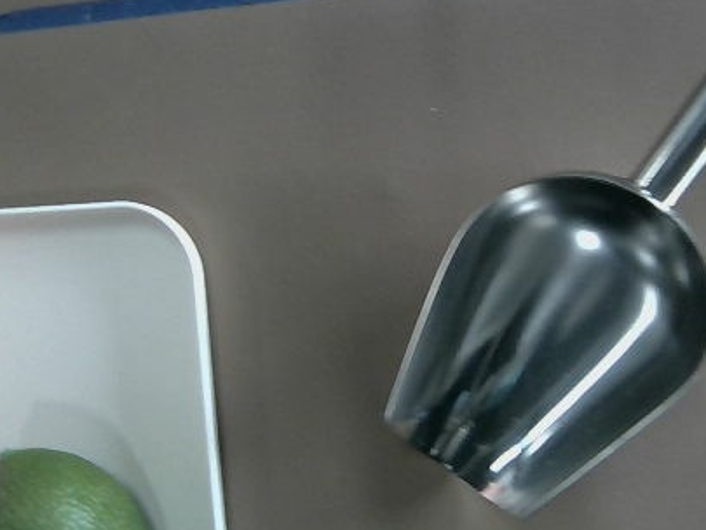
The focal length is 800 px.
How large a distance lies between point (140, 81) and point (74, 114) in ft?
0.121

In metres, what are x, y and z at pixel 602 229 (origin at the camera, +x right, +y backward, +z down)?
(0.090, -0.286, -0.013)

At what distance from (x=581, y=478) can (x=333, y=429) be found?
10.9cm

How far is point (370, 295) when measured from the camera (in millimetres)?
351

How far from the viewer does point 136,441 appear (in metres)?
0.385

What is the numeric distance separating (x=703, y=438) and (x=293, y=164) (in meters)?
0.206

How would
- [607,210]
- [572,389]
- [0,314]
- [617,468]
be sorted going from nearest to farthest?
[607,210], [572,389], [617,468], [0,314]

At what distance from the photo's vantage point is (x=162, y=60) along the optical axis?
0.361m

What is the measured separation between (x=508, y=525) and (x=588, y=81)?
0.629ft

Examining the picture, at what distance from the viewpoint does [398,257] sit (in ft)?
1.134

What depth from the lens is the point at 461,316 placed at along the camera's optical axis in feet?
1.018

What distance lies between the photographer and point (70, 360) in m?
0.388

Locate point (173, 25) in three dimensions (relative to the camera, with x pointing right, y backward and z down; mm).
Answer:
(-79, -357, -106)

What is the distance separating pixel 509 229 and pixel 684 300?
69 mm

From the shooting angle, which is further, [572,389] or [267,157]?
[267,157]

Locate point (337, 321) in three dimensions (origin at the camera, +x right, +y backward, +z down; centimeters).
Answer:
(-0.7, -35.6, 2.5)

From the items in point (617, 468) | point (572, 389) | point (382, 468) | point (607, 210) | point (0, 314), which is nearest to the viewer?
point (607, 210)

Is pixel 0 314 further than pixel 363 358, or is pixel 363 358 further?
pixel 0 314

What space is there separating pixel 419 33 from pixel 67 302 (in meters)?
0.204

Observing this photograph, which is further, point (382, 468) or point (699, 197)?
point (382, 468)

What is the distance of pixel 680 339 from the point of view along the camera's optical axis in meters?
0.294

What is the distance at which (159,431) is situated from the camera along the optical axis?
38.1 centimetres

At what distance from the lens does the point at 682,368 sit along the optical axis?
29.6 centimetres
